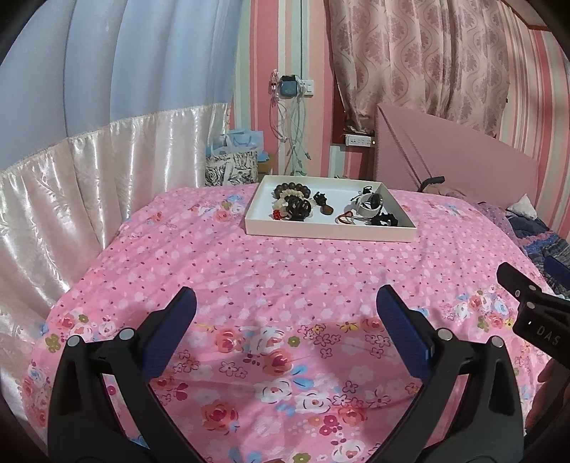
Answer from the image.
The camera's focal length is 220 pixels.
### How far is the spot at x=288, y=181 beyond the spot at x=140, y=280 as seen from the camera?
12.5 in

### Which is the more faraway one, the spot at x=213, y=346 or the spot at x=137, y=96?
the spot at x=137, y=96

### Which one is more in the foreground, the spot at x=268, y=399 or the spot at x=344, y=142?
the spot at x=268, y=399

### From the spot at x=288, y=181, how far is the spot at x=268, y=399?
20.3 in

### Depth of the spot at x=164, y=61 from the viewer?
16.1 in

